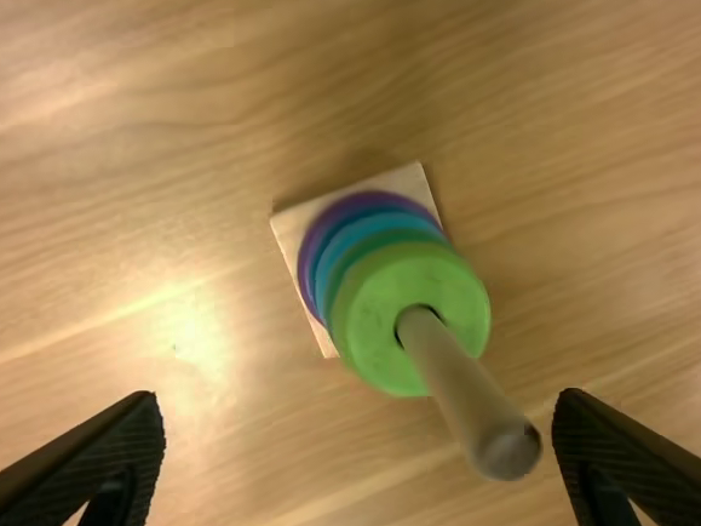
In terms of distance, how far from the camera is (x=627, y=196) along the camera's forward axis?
11.24 inches

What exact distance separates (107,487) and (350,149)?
214 mm

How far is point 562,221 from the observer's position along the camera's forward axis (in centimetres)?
28.3

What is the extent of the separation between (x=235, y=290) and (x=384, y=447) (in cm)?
13.7

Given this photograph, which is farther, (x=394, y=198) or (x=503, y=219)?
(x=503, y=219)

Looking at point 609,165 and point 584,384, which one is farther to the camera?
point 584,384

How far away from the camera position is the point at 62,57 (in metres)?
0.227

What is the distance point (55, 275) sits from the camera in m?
0.249

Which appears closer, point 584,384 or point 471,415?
point 471,415

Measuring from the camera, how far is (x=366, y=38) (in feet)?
0.803

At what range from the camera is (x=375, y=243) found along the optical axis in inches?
6.60

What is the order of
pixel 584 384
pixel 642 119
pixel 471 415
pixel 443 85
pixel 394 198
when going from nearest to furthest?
pixel 471 415, pixel 394 198, pixel 443 85, pixel 642 119, pixel 584 384

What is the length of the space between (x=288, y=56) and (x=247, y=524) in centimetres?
27.7

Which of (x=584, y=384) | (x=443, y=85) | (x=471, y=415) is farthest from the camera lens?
(x=584, y=384)

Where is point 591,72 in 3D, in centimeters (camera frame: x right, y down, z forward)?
(13.7, -10.9, 26.6)

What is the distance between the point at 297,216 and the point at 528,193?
5.39 inches

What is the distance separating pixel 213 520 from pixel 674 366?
1.043 feet

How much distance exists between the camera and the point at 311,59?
24.3 cm

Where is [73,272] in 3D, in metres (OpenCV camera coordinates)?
(-0.147, 0.005, 0.250)

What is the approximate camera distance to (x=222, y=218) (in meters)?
0.255

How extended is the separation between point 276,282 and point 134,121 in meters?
0.110

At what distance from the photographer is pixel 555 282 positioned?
0.954ft

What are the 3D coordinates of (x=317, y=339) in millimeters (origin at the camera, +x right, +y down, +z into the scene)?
(-18, 42, 258)
